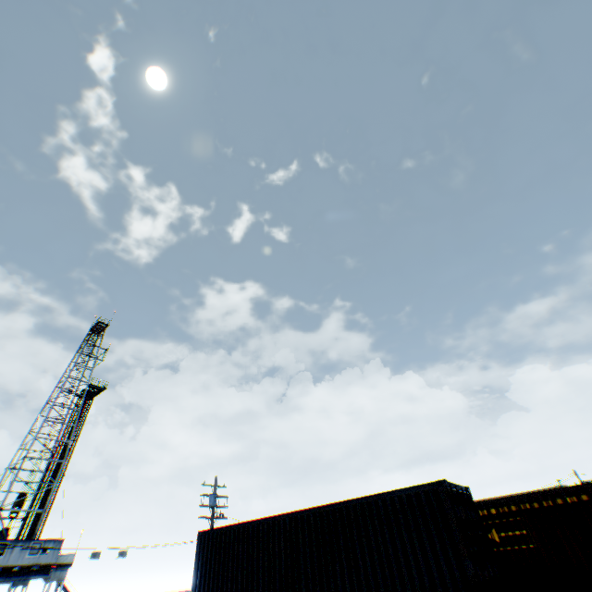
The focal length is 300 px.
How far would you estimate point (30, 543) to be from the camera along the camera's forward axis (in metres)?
27.1

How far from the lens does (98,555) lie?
98.4ft

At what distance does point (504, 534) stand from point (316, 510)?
29.9 feet

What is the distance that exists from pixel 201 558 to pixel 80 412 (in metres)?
34.7

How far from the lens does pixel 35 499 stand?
34.3m

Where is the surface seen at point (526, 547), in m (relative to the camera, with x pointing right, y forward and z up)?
(9.84, 12.62, -10.71)

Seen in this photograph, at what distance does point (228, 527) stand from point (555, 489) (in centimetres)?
1448

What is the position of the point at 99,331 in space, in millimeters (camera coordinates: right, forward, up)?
(-31024, 46719, -5621)

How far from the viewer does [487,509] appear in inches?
551

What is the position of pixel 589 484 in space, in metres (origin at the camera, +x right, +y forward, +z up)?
(12.22, 12.32, -7.83)

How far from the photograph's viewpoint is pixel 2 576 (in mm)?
28625

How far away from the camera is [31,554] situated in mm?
26906

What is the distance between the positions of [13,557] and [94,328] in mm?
27846

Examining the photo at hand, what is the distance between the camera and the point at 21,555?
86.7ft

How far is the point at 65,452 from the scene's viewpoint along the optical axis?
3812cm

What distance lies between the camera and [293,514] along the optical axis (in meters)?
11.7
